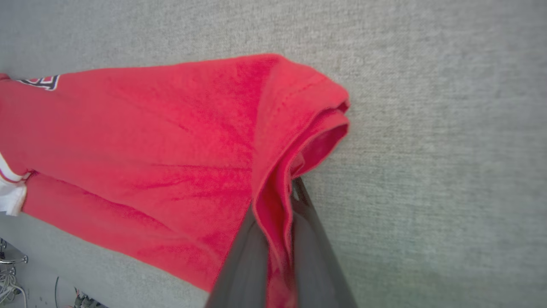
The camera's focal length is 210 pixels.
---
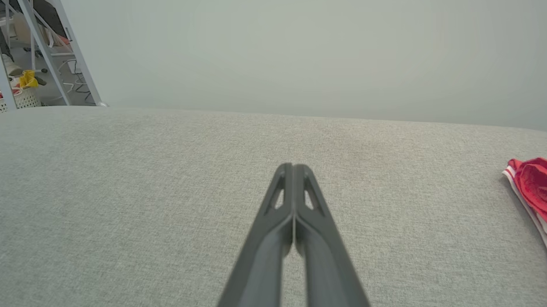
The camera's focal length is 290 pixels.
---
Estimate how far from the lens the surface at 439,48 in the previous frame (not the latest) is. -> About 8.3 cm
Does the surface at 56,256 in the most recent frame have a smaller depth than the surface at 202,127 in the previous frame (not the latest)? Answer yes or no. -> No
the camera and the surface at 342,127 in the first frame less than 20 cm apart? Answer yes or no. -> Yes
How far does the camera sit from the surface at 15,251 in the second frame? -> About 26.1 cm
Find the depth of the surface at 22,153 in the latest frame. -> About 40.1 cm
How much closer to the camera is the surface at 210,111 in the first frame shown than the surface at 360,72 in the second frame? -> 48.8 cm
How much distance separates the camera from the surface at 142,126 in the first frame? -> About 13.8 cm
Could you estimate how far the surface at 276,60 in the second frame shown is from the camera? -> About 64.1 cm
